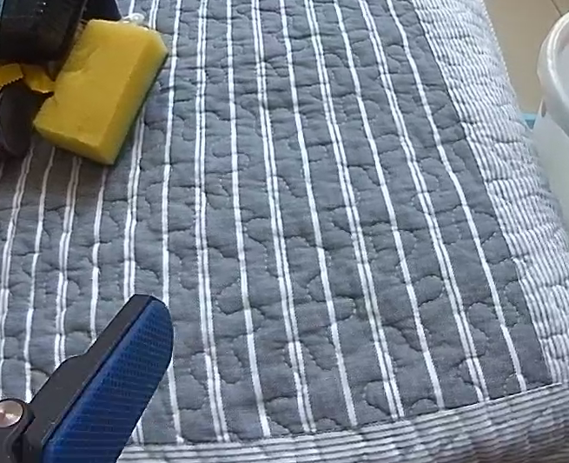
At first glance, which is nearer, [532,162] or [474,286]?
[474,286]

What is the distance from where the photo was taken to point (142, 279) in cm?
29.0

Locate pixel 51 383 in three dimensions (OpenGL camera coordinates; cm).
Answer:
(-4.3, -2.8, -8.9)

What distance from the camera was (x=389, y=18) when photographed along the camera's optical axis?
37.9cm

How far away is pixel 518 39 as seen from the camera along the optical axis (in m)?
0.750

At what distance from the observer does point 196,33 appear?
38.9 centimetres

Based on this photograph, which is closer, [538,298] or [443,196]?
[538,298]

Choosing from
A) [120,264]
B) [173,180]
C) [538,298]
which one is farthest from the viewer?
[173,180]

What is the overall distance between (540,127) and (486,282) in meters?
0.140

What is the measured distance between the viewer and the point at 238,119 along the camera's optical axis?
346 millimetres

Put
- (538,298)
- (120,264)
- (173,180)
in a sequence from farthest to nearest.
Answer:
(173,180), (120,264), (538,298)

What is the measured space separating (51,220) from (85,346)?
8.7 centimetres

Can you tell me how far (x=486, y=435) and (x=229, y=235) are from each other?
0.171 meters

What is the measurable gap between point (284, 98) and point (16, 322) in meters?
0.223

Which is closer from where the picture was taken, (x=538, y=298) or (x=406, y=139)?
(x=538, y=298)

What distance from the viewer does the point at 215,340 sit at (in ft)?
0.885

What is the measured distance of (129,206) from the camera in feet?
1.033

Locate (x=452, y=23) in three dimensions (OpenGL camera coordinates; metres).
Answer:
(0.125, 0.158, -0.369)

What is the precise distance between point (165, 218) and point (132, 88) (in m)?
0.083

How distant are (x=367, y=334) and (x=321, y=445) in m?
0.061

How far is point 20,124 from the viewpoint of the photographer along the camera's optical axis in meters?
0.330

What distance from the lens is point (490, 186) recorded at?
299 mm

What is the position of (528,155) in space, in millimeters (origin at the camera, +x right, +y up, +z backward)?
(154, 46, -311)
